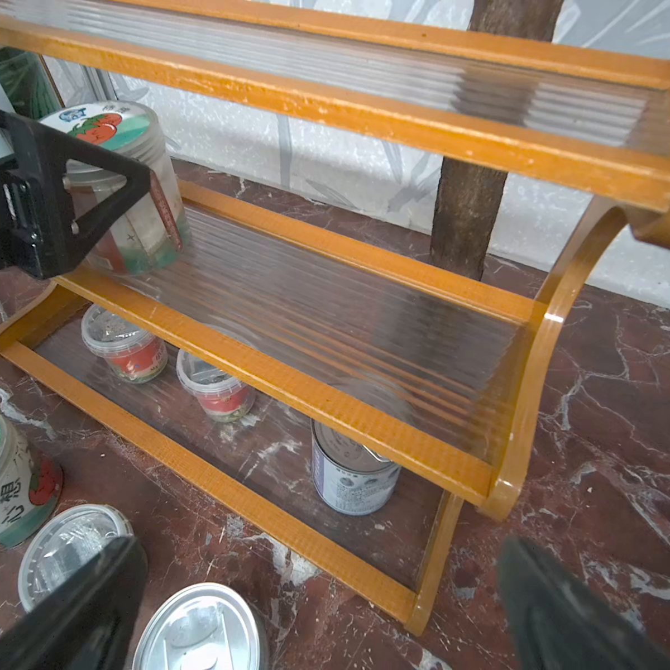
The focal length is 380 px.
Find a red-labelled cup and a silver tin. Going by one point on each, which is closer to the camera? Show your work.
Red-labelled cup: pixel (132, 350), depth ≈ 34.8 cm
Silver tin: pixel (203, 631), depth ≈ 23.5 cm
Depths: 23.5 < 34.8
Closer to the camera: silver tin
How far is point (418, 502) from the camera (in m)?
0.337
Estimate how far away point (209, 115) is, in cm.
66.8
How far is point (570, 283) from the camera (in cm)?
20.6
